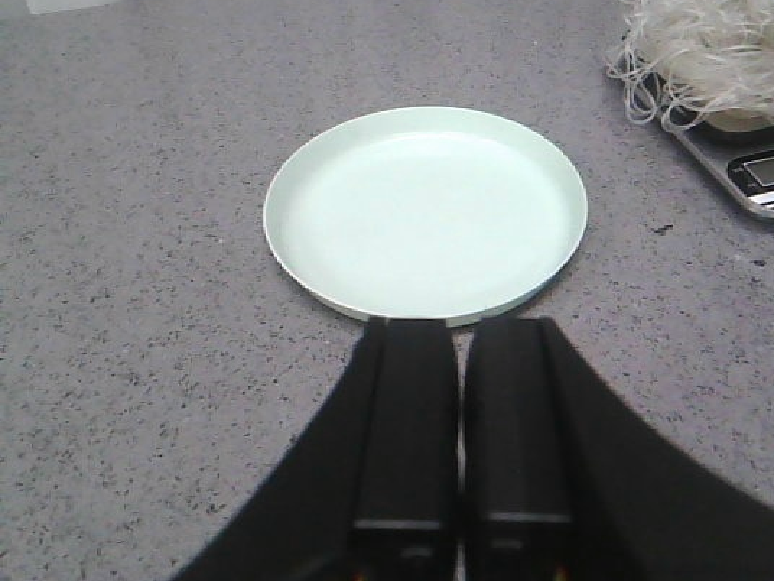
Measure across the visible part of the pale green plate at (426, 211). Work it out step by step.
Physical span ≈ 18.0 cm
Opposite edges: (263, 216), (586, 216)
Span in pixels = 586 − 263 = 323 px
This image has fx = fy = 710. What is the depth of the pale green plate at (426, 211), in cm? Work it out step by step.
Distance = focal length × physical span ÷ span in pixels = 710 × 18.0 ÷ 323 = 39.6 cm
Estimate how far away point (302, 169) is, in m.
0.432
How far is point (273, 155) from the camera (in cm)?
47.0
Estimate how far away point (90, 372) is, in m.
0.339
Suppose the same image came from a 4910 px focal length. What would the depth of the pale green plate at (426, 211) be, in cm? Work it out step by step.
Distance = focal length × physical span ÷ span in pixels = 4910 × 18.0 ÷ 323 = 273.6 cm
